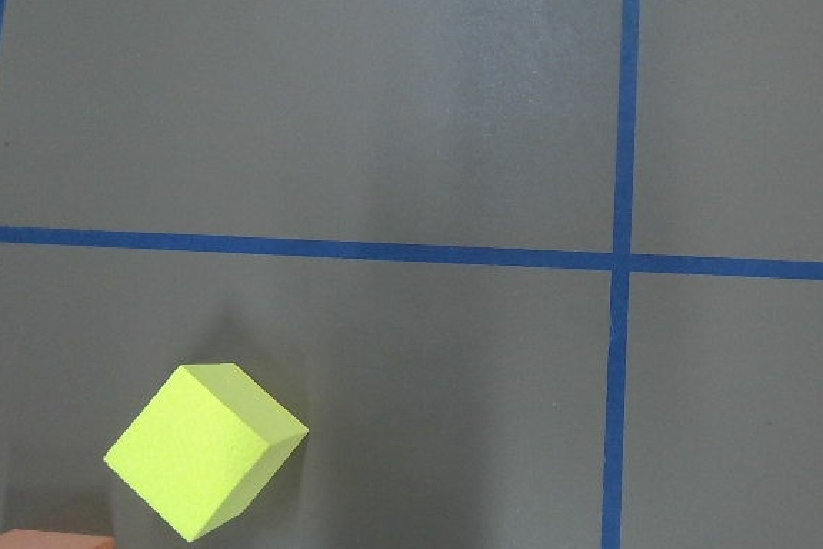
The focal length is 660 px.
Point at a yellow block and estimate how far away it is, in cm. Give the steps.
Position in the image: (206, 449)
Edge pixels: (150, 507), (258, 385)
Size in pixels = √((258 − 150)² + (507 − 385)²) = 163 px
True size ≈ 8.1 cm
Distance from the camera = focal length × true size ÷ size in pixels = 660 × 8.1 ÷ 163 = 32.8 cm
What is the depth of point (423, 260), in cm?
38.1
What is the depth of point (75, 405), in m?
0.391
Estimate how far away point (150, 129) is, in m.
0.405
